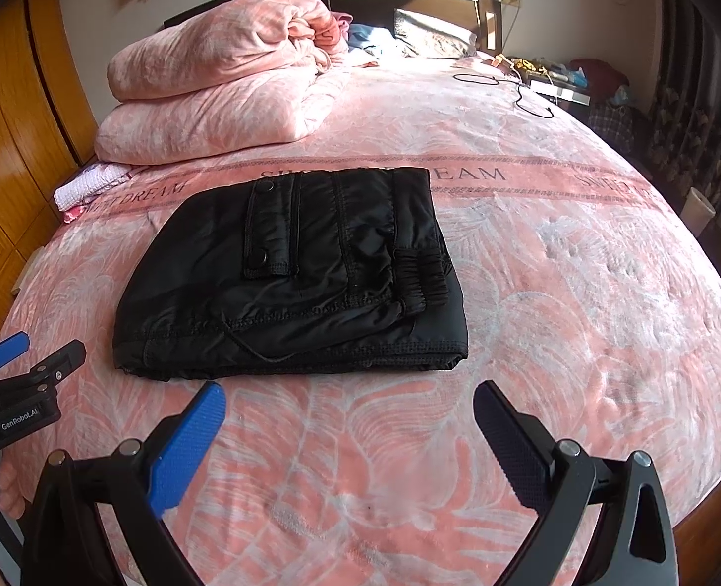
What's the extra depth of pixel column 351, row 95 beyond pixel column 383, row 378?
That's about 19.9 in.
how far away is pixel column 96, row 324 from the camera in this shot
It's roughly 12.2 in from the lens.
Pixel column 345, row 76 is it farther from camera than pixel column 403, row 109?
yes
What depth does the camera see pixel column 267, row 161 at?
That's 20.2 in.
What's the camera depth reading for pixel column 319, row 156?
Roughly 20.0 in.
